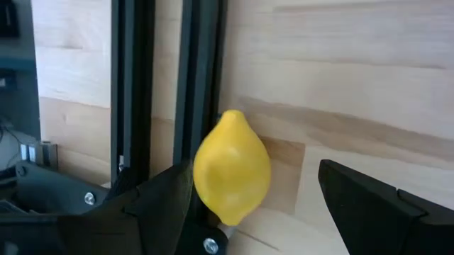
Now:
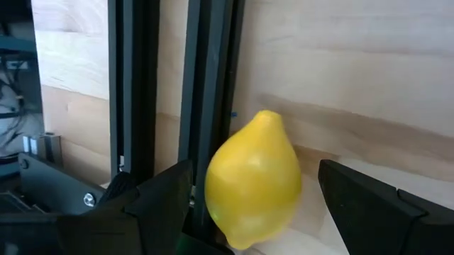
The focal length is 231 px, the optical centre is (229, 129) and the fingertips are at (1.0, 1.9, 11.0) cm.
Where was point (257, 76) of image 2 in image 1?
[238, 82]
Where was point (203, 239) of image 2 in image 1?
[195, 222]
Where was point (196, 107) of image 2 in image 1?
[188, 110]
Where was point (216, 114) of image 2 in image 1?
[204, 116]
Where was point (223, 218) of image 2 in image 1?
[212, 200]
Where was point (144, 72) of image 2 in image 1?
[141, 82]
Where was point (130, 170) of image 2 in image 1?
[129, 167]
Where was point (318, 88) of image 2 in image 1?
[288, 91]
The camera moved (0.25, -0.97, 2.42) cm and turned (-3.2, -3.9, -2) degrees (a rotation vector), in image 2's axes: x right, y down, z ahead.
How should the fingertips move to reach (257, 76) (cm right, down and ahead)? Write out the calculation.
In image 1: (238, 82)
Lens distortion: small
Corrected for the turn = (238, 82) rotated by (3.2, 3.9, 2) degrees = (256, 69)
Disparity in y = 69 - 76 = -7 px, too small to triangulate
Estimated depth ~ 11.9 cm
Right of the camera = (x - centre x) * depth / focal length = (257 - 229) * 11.9 / 231 = 1.4 cm
Down from the camera = (y - centre y) * depth / focal length = (76 - 129) * 11.9 / 231 = -2.7 cm
Offset = (right, down, depth) - fingertips = (1.4, -2.7, 11.9) - (1.0, 1.9, 11.0) = (0.4, -4.6, 0.9) cm
Between the fingers? no
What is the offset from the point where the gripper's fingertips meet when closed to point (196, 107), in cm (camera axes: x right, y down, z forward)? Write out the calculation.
In image 1: (188, 110)
Lens distortion: small
Corrected for the turn = (188, 110) rotated by (3.2, 3.9, 2) degrees = (205, 96)
Disparity in y = 96 - 107 = -11 px
Pixels from centre = 96 - 129 = -33 px
Depth = (focal length * move down - pixels from centre * move ahead) / disparity = (231 * (-0.97) - (-33) * 2.42) / (-11) = (-224.07 - (-79.86)) / (-11) = -144.21 / (-11) = 13.1 cm
Right of the camera = (x - centre x) * depth / focal length = (196 - 229) * 13.1 / 231 = -1.9 cm
Down from the camera = (y - centre y) * depth / focal length = (107 - 129) * 13.1 / 231 = -1.2 cm
Offset = (right, down, depth) - fingertips = (-1.9, -1.2, 13.1) - (1.0, 1.9, 11.0) = (-2.9, -3.1, 2.1) cm
Between the fingers? no
